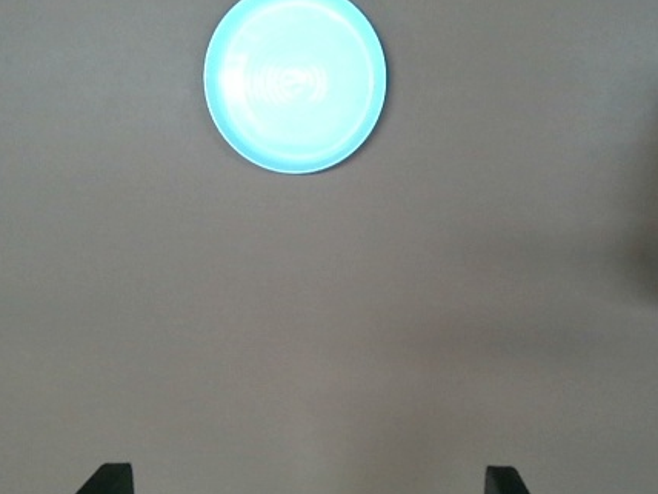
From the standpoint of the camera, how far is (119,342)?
27.15 inches

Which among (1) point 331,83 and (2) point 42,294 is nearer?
(1) point 331,83

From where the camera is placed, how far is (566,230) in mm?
628

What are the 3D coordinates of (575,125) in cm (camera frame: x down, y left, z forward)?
(-12.4, -25.4, 60.9)

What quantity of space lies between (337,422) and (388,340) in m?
0.116

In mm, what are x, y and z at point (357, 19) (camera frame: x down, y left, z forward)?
(-224, -28, 596)

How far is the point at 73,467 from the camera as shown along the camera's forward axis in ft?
2.372

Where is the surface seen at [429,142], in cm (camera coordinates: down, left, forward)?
(-10.8, -10.5, 62.4)

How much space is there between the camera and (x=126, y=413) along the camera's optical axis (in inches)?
27.73

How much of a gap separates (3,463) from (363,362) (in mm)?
465

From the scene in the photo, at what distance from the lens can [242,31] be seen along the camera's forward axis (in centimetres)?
60.9

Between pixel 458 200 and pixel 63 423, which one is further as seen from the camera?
pixel 63 423

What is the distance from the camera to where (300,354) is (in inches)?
26.55

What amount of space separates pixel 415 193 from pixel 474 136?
8.3 cm

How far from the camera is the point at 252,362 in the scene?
681mm

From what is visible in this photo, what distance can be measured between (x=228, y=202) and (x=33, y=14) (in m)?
0.277

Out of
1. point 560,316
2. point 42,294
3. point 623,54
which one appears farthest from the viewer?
point 42,294

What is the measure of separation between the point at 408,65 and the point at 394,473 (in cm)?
45.9

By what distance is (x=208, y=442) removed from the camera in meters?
0.703

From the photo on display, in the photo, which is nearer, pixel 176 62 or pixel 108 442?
pixel 176 62

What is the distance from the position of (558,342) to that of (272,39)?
0.444m

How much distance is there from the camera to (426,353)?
2.173 ft

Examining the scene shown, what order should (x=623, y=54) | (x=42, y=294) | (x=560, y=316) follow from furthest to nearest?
(x=42, y=294) > (x=560, y=316) > (x=623, y=54)
